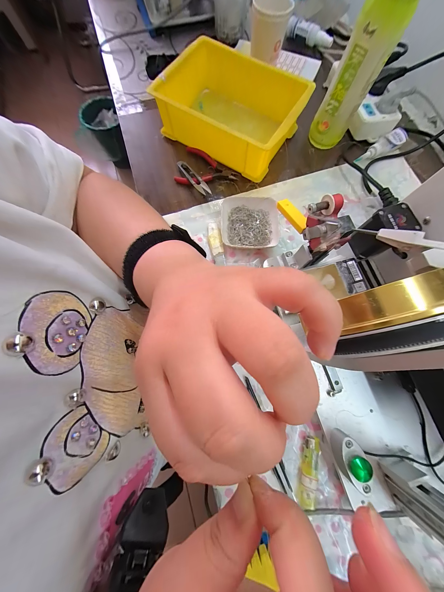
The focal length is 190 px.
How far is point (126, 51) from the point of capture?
1.498 ft

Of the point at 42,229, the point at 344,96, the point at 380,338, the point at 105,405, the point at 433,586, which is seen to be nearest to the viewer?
the point at 380,338

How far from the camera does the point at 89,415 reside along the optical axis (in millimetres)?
157

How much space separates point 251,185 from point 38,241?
1.121ft

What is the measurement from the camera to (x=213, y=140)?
34.3 cm

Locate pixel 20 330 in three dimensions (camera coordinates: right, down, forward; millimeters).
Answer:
(-126, 22, 120)

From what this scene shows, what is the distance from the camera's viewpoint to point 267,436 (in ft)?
0.206

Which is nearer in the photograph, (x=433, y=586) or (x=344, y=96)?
(x=433, y=586)

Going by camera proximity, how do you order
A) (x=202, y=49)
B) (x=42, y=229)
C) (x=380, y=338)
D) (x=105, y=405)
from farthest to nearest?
(x=202, y=49)
(x=105, y=405)
(x=42, y=229)
(x=380, y=338)

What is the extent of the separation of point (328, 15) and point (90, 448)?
37.79 inches

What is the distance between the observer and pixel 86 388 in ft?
0.514

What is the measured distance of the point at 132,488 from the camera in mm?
171

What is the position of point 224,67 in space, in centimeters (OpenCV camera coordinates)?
(0.5, -43.9, 36.7)

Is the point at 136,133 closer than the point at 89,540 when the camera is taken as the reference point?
No

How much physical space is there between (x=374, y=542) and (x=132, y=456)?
193 millimetres

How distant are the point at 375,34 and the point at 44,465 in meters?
0.563

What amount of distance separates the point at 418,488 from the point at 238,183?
48.5 centimetres

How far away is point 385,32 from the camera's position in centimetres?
24.5

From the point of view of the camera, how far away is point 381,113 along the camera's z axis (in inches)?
14.46

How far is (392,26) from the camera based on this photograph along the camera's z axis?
239 mm

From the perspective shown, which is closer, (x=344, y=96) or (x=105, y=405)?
(x=105, y=405)

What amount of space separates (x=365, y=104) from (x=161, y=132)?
0.403 meters

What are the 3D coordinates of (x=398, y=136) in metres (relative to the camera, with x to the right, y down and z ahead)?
(0.345, -0.312, 0.374)
